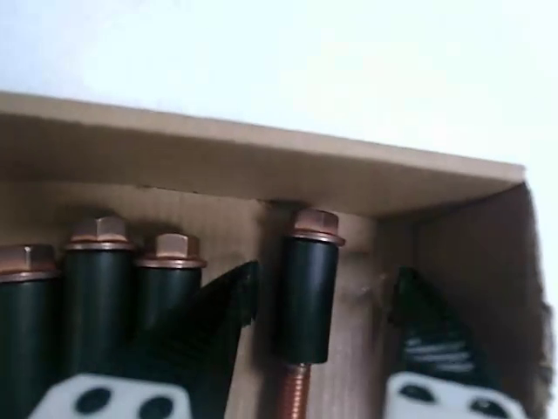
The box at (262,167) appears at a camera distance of 0.092 m.
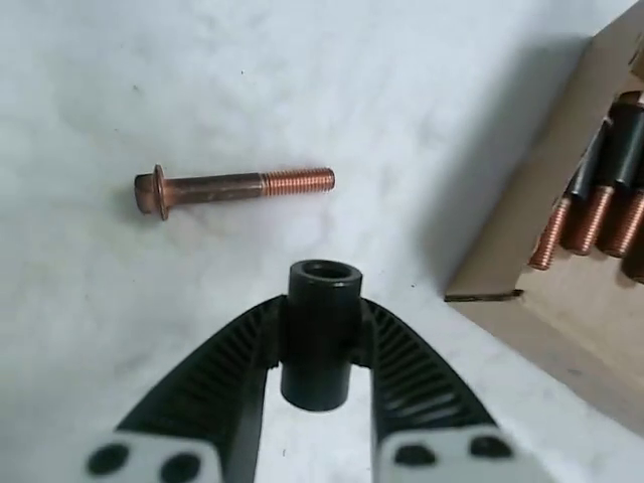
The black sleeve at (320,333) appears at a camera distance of 0.119 m.
